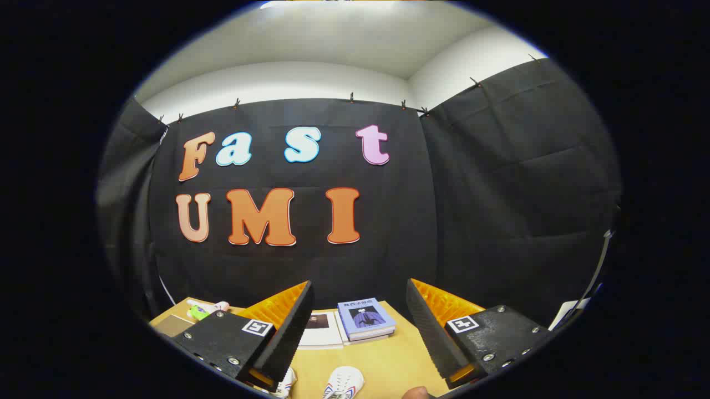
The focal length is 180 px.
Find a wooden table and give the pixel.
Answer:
(382,360)

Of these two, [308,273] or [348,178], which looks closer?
[308,273]

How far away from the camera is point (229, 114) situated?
30.38 inches

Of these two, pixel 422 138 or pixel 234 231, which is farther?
pixel 422 138

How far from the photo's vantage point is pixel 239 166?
767 millimetres

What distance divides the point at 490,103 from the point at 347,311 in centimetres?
124.6

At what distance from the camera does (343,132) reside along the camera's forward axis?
924mm

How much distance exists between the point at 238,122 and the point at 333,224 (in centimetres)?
89.6

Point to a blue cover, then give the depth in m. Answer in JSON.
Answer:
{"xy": [366, 318], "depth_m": 0.480}

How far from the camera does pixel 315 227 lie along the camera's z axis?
0.826 metres

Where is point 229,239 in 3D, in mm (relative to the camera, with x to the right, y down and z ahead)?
(-636, 181, 712)

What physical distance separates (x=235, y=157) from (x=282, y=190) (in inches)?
14.16

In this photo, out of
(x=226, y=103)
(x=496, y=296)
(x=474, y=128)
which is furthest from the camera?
(x=226, y=103)

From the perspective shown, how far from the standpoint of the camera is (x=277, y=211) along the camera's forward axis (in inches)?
31.08

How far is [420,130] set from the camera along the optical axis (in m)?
1.049

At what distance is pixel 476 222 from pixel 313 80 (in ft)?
5.935

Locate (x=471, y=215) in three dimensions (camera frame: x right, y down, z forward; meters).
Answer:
(0.545, 0.047, 0.771)

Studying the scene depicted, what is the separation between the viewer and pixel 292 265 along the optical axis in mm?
776

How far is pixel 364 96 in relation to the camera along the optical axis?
1358 millimetres
